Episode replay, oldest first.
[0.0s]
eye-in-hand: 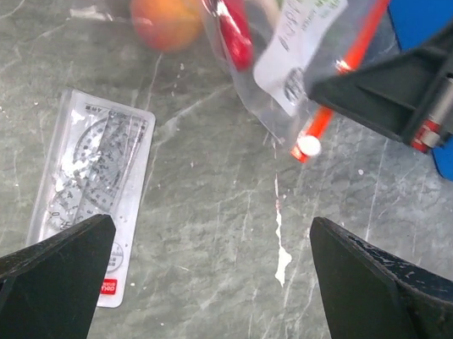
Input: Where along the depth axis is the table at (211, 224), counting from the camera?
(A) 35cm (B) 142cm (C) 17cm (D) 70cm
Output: (A) 35cm
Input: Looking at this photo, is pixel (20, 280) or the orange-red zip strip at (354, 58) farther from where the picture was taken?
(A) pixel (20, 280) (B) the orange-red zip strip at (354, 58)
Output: (B) the orange-red zip strip at (354, 58)
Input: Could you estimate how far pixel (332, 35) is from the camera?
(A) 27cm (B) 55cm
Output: (A) 27cm
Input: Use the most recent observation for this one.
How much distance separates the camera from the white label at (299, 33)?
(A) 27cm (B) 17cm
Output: (A) 27cm
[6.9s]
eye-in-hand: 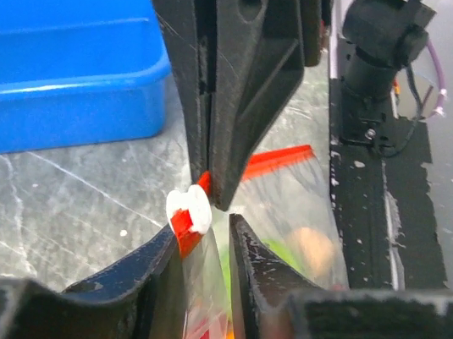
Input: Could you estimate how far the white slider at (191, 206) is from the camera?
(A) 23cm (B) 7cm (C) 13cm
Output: (C) 13cm
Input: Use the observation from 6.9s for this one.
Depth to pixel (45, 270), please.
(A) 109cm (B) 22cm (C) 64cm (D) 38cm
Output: (D) 38cm
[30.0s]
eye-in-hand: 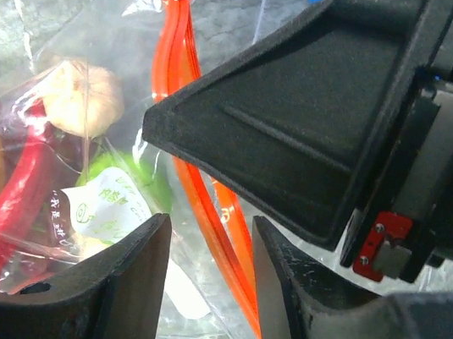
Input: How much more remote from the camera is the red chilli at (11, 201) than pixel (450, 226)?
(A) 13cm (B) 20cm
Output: (A) 13cm
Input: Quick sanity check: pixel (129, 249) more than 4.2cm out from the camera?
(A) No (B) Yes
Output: (B) Yes
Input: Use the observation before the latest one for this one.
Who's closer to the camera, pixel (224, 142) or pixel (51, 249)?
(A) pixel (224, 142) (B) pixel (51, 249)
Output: (A) pixel (224, 142)
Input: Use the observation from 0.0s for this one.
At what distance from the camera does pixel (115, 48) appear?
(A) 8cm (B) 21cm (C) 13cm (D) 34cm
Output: (D) 34cm
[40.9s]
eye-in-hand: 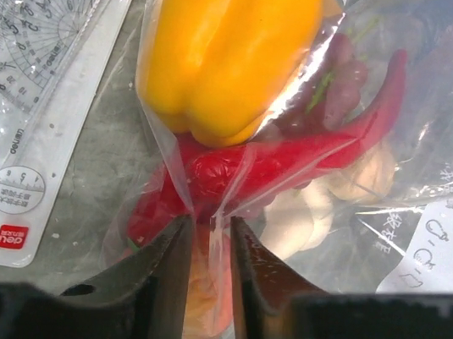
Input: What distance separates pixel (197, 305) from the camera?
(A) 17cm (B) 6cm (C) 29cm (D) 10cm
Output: (A) 17cm
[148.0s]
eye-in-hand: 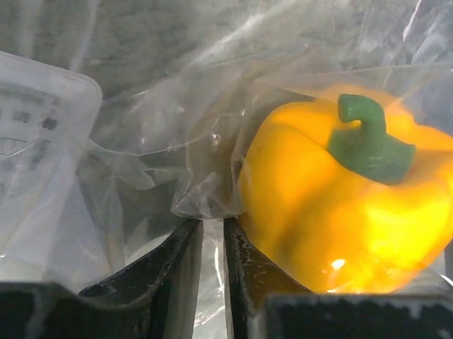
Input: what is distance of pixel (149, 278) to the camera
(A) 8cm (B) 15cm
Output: (A) 8cm
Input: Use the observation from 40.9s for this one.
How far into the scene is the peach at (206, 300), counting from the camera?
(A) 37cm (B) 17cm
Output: (B) 17cm
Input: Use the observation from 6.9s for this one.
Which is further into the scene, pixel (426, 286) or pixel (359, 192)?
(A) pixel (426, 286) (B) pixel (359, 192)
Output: (B) pixel (359, 192)
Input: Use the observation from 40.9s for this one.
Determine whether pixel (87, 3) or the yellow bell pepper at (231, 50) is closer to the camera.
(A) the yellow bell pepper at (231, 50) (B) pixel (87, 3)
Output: (A) the yellow bell pepper at (231, 50)
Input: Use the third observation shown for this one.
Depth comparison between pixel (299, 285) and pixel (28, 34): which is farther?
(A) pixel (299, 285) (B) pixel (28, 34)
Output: (B) pixel (28, 34)
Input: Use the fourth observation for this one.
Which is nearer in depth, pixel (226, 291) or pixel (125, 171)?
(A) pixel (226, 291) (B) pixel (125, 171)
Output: (A) pixel (226, 291)
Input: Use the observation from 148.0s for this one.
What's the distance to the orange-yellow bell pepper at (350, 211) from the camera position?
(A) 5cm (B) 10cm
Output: (B) 10cm
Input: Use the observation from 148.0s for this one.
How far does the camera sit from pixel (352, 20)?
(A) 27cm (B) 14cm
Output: (B) 14cm
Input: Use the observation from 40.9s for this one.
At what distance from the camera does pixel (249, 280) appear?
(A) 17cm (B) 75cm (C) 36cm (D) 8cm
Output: (D) 8cm
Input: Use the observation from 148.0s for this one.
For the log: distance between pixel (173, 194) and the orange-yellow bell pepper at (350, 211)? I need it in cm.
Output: 7cm.
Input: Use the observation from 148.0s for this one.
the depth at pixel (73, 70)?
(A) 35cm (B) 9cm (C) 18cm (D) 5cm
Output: (B) 9cm
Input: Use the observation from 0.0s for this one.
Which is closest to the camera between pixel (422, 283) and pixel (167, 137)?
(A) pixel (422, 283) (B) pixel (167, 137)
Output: (A) pixel (422, 283)
